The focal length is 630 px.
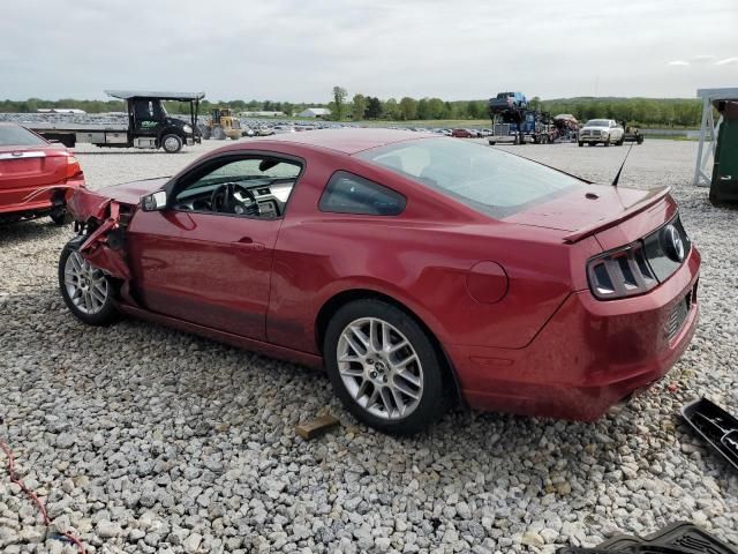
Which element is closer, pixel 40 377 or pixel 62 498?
pixel 62 498

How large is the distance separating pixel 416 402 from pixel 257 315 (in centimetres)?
111

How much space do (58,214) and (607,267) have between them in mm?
7577

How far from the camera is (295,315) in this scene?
135 inches

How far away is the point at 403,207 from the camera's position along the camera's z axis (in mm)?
3082

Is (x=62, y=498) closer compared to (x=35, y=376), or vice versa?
(x=62, y=498)

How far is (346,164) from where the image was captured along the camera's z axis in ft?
10.9

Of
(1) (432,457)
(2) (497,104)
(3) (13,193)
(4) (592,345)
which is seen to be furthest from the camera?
(2) (497,104)

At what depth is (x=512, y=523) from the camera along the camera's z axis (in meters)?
2.62

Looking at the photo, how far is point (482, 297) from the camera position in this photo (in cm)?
273

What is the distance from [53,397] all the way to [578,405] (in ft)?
9.76

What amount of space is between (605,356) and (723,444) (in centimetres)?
95

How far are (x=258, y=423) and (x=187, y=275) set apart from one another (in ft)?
3.59

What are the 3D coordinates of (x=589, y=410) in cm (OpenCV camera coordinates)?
(95, 57, 271)

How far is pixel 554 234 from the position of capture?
267 cm

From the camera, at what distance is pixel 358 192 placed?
3.26 meters

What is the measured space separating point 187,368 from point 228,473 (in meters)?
1.29

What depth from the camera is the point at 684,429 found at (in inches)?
129

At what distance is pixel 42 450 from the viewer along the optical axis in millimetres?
3195

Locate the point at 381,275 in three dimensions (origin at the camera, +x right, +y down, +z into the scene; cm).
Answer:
(6, -1, 298)

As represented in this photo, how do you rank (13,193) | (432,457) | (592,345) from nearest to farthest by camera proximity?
(592,345), (432,457), (13,193)

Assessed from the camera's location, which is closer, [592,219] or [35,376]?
[592,219]

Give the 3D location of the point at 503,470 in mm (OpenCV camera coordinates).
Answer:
(636, 914, 2982)
